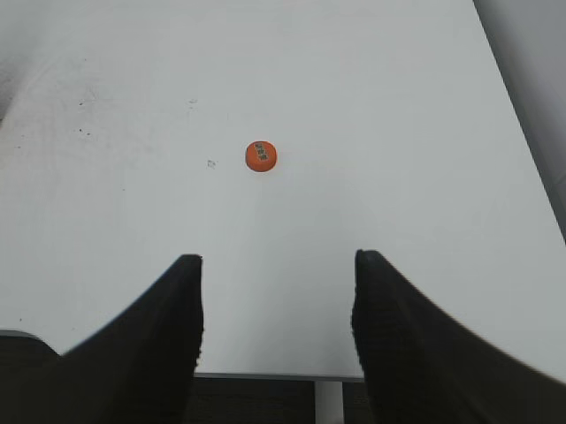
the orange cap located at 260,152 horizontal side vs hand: left
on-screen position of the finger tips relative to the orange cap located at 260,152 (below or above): below
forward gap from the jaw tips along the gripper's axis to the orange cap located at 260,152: 0.284 m
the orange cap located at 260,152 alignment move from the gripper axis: left by 0.014 m and down by 0.056 m
